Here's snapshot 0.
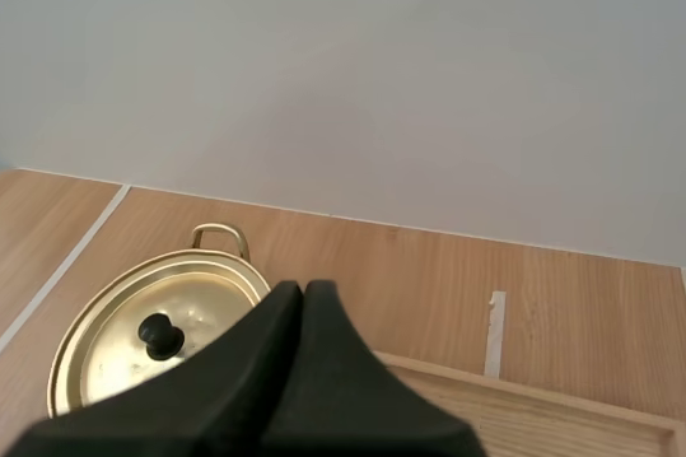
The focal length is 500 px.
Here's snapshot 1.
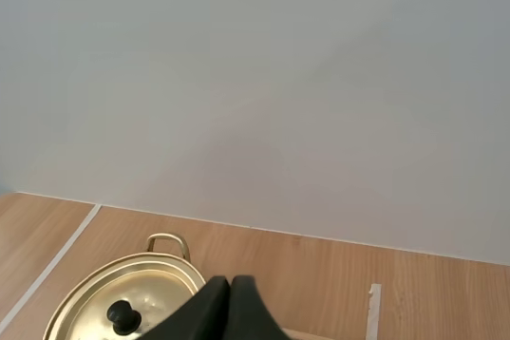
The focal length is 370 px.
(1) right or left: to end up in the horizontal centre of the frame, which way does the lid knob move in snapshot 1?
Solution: right
